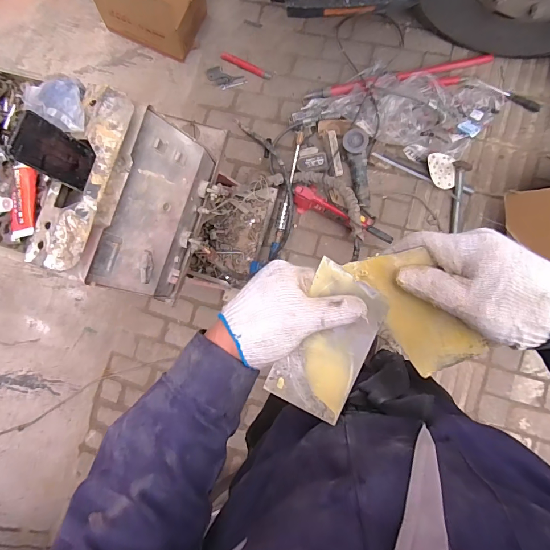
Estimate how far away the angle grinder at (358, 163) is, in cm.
138.8
